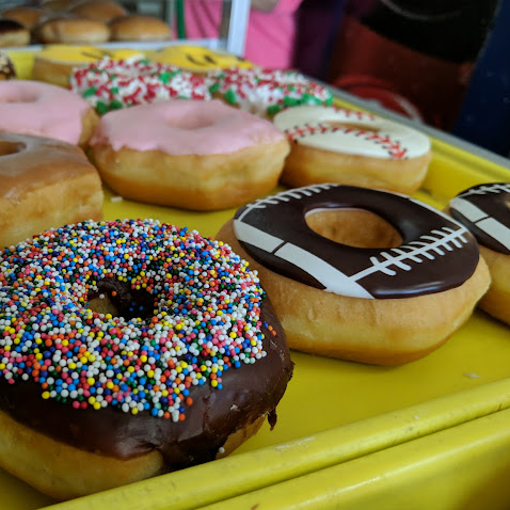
Please compute the straight-line distance between the chocolate frosted donut with rainbow sprinkles at (112, 354) and the pink frosted donut at (188, 154).
Answer:
roughly 15.6 centimeters
Compute the real length of the pink frosted donut at (188, 154).
Answer:
roughly 8.5 centimeters
